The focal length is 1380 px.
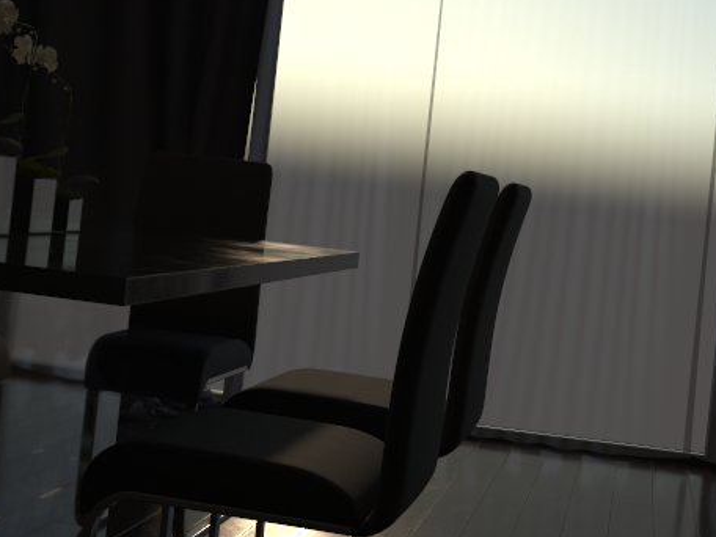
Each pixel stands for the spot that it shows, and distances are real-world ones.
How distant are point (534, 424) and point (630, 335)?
19.9 inches

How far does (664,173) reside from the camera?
5.26 m

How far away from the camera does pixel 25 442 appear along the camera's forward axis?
2.77 meters

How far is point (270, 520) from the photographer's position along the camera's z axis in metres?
2.14

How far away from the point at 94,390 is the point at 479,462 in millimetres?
2167

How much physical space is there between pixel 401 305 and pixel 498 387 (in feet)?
1.60

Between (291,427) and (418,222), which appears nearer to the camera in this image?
(291,427)

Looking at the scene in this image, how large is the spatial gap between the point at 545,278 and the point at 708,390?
744 millimetres

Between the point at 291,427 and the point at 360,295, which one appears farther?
the point at 360,295

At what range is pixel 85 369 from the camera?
9.92 feet

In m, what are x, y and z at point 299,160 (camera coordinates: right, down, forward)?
(-0.23, -0.43, 5.49)

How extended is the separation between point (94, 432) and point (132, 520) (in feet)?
1.89

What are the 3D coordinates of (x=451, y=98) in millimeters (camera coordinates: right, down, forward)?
(366, -669, 5387)

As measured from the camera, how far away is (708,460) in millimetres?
5332

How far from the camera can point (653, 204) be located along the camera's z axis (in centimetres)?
528

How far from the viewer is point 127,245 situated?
2689 millimetres

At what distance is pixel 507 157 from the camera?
5.40 meters

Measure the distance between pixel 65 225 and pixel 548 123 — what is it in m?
2.84

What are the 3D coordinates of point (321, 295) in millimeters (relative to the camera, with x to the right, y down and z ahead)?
(-147, 106, 5493)

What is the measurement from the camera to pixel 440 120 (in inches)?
212
